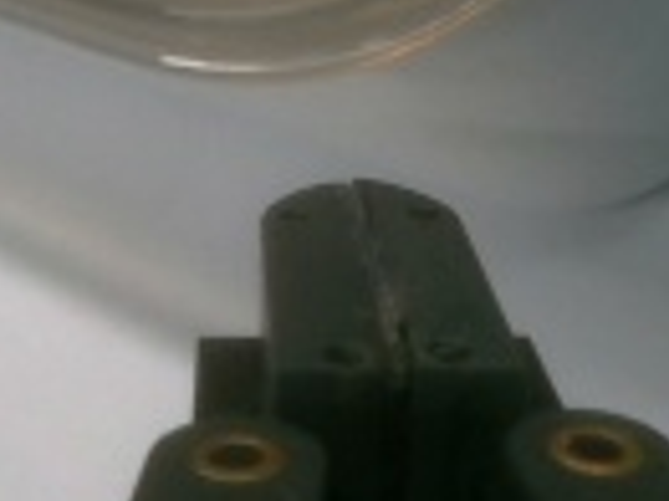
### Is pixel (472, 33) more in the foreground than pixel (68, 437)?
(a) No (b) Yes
b

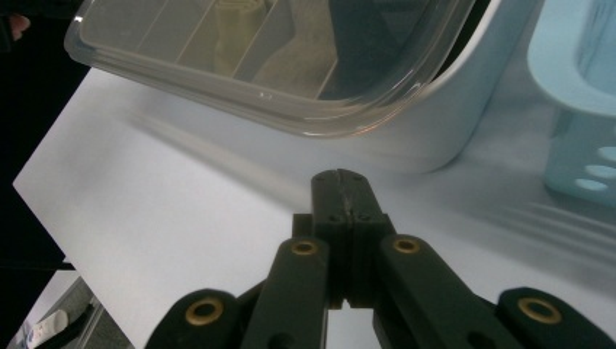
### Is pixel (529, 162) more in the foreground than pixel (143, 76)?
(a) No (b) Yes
b

